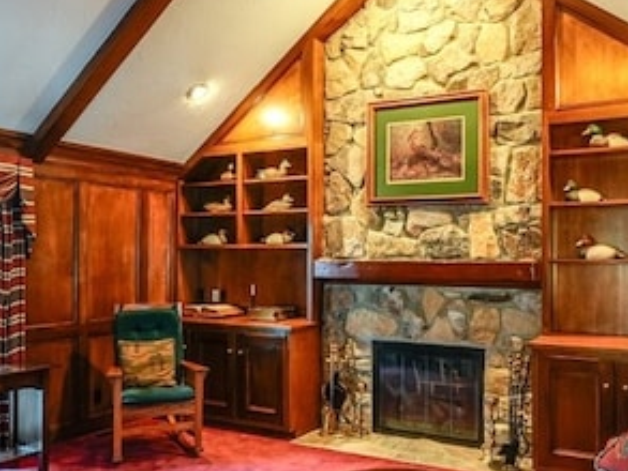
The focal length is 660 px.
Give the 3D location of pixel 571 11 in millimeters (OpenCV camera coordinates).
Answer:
(1756, -1518, 4407)

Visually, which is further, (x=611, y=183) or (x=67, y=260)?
(x=67, y=260)

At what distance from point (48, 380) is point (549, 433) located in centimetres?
325

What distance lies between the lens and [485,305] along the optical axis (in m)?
4.76

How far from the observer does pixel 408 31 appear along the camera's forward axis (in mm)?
5144

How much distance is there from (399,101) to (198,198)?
223 centimetres

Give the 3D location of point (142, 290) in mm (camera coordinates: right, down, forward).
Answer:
(-1451, 473, 5791)

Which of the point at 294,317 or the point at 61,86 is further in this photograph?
the point at 294,317

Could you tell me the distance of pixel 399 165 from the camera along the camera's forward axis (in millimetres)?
5073

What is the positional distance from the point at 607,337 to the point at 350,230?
210cm

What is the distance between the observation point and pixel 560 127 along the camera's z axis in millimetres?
4468

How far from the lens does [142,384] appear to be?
4844 millimetres

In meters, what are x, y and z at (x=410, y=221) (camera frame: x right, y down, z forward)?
(0.76, -0.11, 5.10)

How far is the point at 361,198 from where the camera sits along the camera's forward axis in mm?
5304

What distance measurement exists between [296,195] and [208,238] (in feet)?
2.97

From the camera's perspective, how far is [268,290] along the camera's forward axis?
233 inches

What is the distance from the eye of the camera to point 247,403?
530 centimetres

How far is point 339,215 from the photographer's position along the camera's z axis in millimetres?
5407

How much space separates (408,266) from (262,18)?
2.15m

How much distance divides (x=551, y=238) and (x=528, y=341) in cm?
74

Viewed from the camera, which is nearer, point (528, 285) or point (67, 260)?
point (528, 285)
